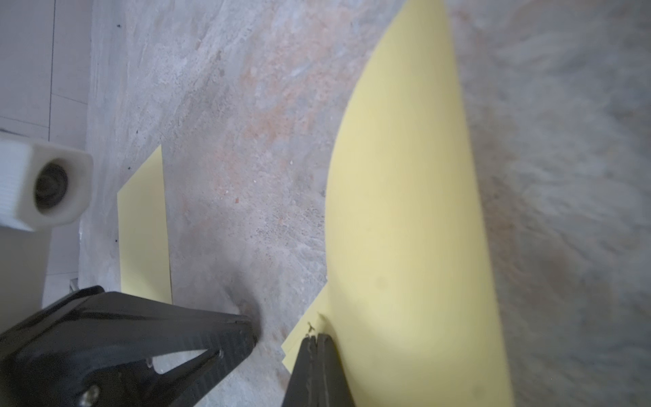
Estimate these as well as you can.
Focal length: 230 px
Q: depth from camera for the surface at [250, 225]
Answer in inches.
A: 5.3 in.
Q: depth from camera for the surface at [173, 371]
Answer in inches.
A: 5.0 in.
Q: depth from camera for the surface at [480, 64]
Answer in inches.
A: 2.7 in.
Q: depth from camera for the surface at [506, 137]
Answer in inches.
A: 2.6 in.
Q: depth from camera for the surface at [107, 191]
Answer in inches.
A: 13.0 in.
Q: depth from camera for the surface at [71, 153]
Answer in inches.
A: 3.8 in.
